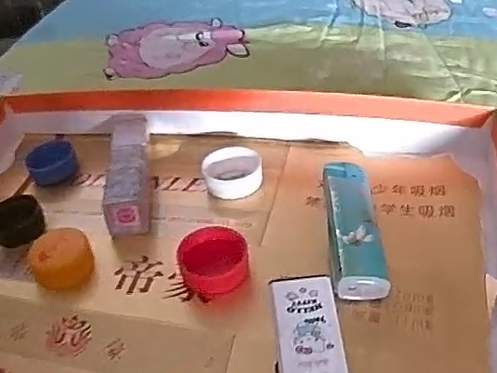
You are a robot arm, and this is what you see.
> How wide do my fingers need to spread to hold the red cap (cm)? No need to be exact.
3
